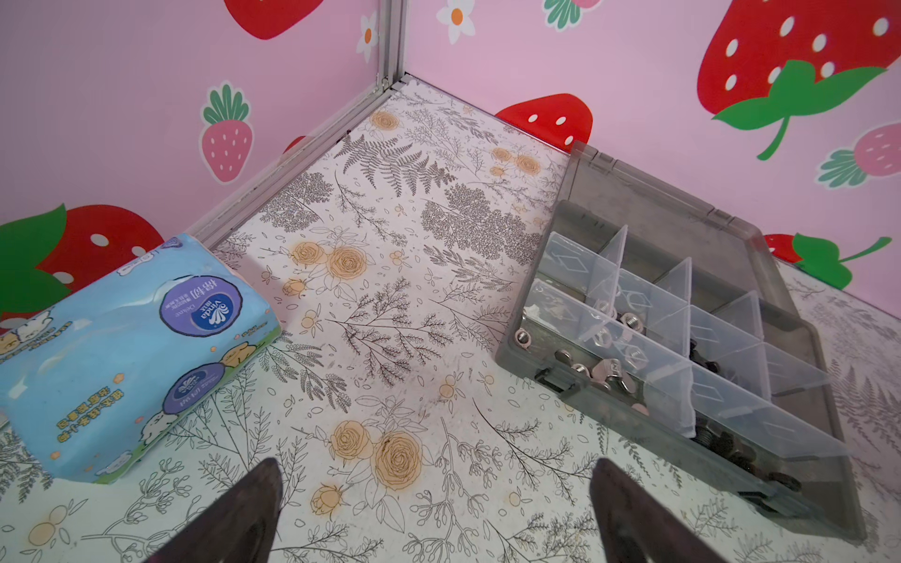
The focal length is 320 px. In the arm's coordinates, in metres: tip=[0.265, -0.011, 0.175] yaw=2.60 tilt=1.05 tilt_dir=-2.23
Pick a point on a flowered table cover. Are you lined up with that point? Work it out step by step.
Flowered table cover: at (436, 460)
Where the gripper would land if lowered straight down: (392, 498)
Gap right in the picture ≈ 0.034 m
Gap up in the picture ≈ 0.024 m
Picture right, in the arm's axes = (cos(yaw), sin(yaw)) = (cos(2.60), sin(2.60)) = (-0.857, 0.516)
Picture up, in the arm's axes = (-sin(yaw), cos(yaw)) = (-0.516, -0.857)
Move = gap right * picture right + gap up * picture up = 0.034 * (-0.857, 0.516) + 0.024 * (-0.516, -0.857) = (-0.042, -0.003) m
Target = tip + move = (0.265, -0.011) + (-0.042, -0.003) = (0.223, -0.014) m
Length of the move = sqrt((-0.042)^2 + (-0.003)^2) = 0.042 m
Lined up (within 0.02 m)? 0.042 >= 0.02, so no
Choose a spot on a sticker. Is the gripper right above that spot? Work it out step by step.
Sticker: at (202, 306)
Where the gripper would land if lowered straight down: (392, 498)
Gap right in the picture ≈ -0.140 m
Gap up in the picture ≈ 0.103 m
Picture right, in the arm's axes = (cos(yaw), sin(yaw)) = (cos(2.60), sin(2.60)) = (-0.857, 0.516)
Picture up, in the arm's axes = (-sin(yaw), cos(yaw)) = (-0.516, -0.857)
Move = gap right * picture right + gap up * picture up = -0.140 * (-0.857, 0.516) + 0.103 * (-0.516, -0.857) = (0.067, -0.161) m
Target = tip + move = (0.265, -0.011) + (0.067, -0.161) = (0.332, -0.172) m
Length of the move = sqrt(0.067^2 + (-0.161)^2) = 0.174 m
Lined up (within 0.02 m)? 0.174 >= 0.02, so no
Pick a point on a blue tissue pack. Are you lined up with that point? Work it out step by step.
Blue tissue pack: at (110, 364)
Where the gripper would land if lowered straight down: (392, 498)
Gap right in the picture ≈ -0.173 m
Gap up in the picture ≈ 0.062 m
Picture right, in the arm's axes = (cos(yaw), sin(yaw)) = (cos(2.60), sin(2.60)) = (-0.857, 0.516)
Picture up, in the arm's axes = (-sin(yaw), cos(yaw)) = (-0.516, -0.857)
Move = gap right * picture right + gap up * picture up = -0.173 * (-0.857, 0.516) + 0.062 * (-0.516, -0.857) = (0.116, -0.142) m
Target = tip + move = (0.265, -0.011) + (0.116, -0.142) = (0.381, -0.153) m
Length of the move = sqrt(0.116^2 + (-0.142)^2) = 0.183 m
Lined up (within 0.02 m)? 0.183 >= 0.02, so no
